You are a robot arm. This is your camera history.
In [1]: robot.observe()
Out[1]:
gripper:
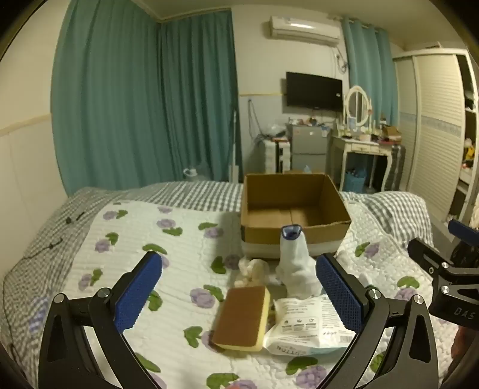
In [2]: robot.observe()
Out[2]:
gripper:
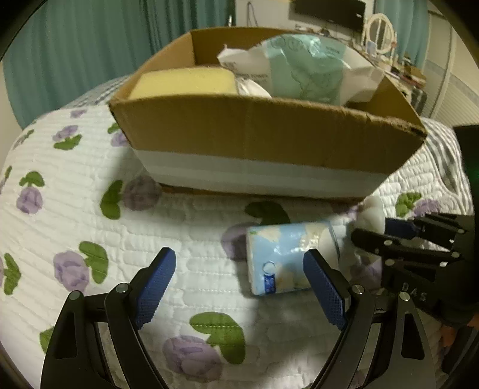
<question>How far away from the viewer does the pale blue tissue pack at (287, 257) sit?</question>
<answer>0.4 feet</answer>
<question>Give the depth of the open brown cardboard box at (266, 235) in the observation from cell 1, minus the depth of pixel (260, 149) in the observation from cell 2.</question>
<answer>0.7 feet</answer>
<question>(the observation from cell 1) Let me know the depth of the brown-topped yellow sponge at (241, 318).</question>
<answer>0.7 feet</answer>
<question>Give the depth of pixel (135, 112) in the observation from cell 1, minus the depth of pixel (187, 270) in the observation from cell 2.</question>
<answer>4.0 feet</answer>
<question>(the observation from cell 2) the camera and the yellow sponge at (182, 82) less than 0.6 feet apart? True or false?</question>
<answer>true</answer>
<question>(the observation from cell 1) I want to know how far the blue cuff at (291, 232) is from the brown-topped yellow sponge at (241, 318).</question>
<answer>0.5 feet</answer>
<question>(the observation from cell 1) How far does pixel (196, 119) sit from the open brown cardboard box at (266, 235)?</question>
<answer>6.9 feet</answer>
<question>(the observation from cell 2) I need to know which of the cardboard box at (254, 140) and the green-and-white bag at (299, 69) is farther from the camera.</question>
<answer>the green-and-white bag</answer>
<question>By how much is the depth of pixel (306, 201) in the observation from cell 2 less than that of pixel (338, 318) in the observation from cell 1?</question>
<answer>0.1 feet</answer>
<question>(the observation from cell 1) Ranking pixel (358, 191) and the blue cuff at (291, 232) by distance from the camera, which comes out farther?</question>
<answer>pixel (358, 191)</answer>
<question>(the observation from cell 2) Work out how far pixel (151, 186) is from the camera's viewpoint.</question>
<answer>0.6 feet</answer>
